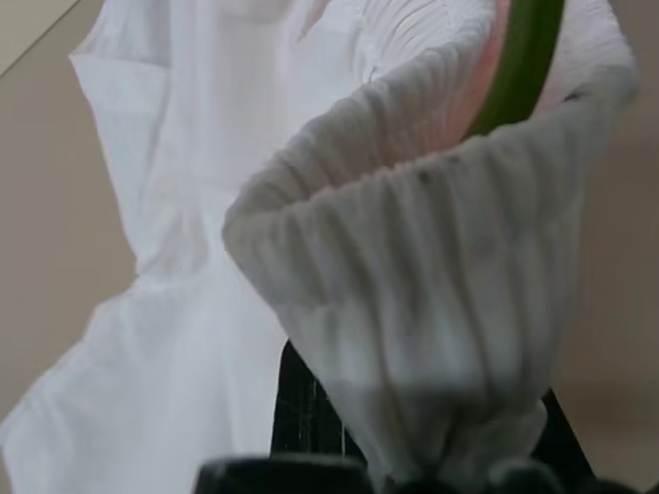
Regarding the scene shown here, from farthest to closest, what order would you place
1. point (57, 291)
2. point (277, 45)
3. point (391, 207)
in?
point (57, 291)
point (277, 45)
point (391, 207)

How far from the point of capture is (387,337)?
81 mm

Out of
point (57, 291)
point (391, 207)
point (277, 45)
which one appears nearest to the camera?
point (391, 207)

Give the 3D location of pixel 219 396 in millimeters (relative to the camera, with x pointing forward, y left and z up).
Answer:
(220, 45, -62)

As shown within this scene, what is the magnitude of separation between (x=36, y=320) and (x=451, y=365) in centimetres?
28.4

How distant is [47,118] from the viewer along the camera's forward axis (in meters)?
0.346

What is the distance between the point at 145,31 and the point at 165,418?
0.597 feet

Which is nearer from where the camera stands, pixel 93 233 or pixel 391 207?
pixel 391 207

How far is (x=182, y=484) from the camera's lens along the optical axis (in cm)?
21.9

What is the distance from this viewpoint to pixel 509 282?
8.3 cm

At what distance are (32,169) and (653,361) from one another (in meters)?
0.354

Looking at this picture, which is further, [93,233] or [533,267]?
[93,233]

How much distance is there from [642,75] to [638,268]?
0.281ft

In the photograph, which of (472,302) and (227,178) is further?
(227,178)

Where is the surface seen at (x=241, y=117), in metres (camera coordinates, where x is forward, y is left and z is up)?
(0.225, 0.038, 0.056)

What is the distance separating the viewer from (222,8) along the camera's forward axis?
0.209m

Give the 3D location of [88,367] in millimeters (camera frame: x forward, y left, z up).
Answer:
(260, 117, -59)

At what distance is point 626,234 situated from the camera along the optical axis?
20.2 centimetres

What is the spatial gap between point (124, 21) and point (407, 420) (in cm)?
25.8

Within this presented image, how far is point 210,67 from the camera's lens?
0.730ft

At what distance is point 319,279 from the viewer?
0.082 meters

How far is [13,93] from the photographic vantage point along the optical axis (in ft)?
1.205
